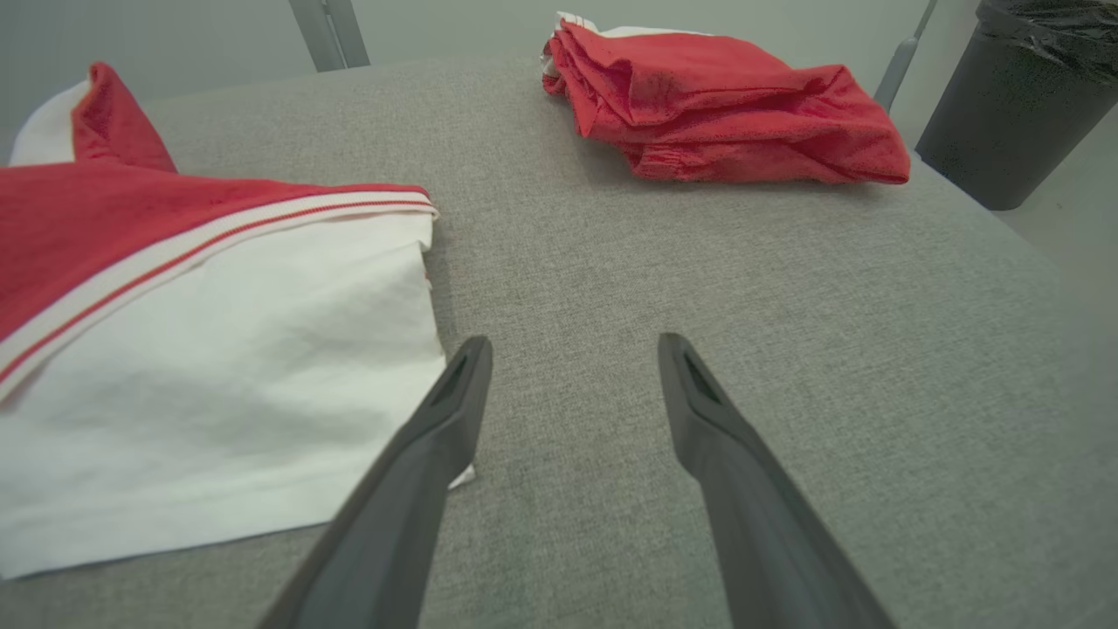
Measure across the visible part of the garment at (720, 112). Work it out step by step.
Actual size ≈ 19.4 cm
Endpoints: (544, 87), (900, 138)
Size in pixels = √((900 - 544)² + (138 - 87)²) = 360 px
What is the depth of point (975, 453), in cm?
13.7
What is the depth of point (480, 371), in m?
0.097
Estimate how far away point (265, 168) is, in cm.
22.4
